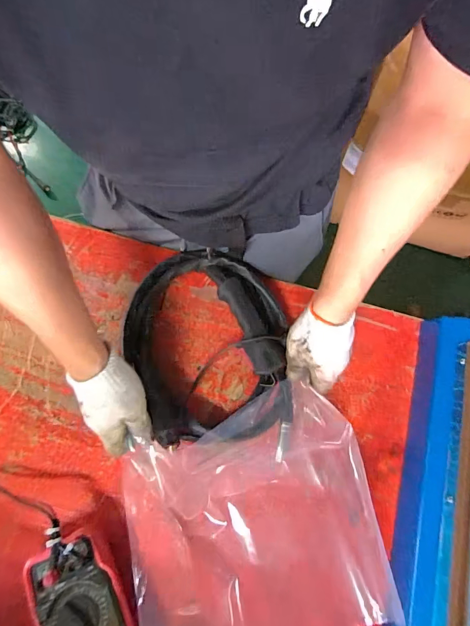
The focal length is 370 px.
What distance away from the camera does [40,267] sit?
369mm

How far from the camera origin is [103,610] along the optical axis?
429mm

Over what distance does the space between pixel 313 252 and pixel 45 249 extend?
357mm

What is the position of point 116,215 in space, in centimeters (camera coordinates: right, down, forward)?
(-17.8, -14.8, 56.3)

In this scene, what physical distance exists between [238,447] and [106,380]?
8.31 inches

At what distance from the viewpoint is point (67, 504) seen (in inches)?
19.63

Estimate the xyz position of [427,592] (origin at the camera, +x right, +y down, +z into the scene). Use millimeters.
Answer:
(218, 317, 405)

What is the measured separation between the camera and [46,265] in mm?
373

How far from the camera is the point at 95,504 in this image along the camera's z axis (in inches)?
19.66

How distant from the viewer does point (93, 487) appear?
1.664 feet

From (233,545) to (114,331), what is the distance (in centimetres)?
34.7

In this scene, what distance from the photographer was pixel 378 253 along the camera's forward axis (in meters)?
0.37

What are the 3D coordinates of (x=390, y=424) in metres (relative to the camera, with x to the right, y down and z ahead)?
(0.228, 0.164, 0.527)

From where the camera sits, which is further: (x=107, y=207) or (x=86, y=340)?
(x=107, y=207)

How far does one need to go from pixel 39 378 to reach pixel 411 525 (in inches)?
21.59

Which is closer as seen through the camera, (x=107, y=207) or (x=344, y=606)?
(x=344, y=606)

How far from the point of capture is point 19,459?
520mm

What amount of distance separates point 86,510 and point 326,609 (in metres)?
0.34

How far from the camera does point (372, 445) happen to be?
516 millimetres

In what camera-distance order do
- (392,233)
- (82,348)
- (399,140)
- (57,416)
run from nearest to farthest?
(399,140)
(392,233)
(82,348)
(57,416)

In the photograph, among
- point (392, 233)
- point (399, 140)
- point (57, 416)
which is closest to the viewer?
point (399, 140)

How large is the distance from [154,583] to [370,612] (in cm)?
27.2
